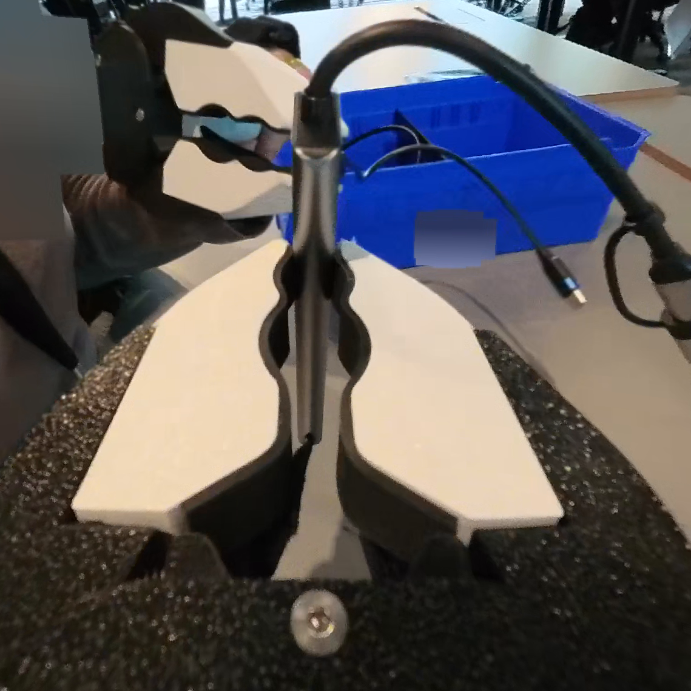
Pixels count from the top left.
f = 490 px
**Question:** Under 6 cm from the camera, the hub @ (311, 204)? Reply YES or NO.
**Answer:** NO

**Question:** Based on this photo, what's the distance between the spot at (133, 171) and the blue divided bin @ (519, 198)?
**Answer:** 30.3 cm

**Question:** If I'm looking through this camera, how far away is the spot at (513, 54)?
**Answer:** 93.3 cm

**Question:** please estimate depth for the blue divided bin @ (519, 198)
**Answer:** 39.7 cm

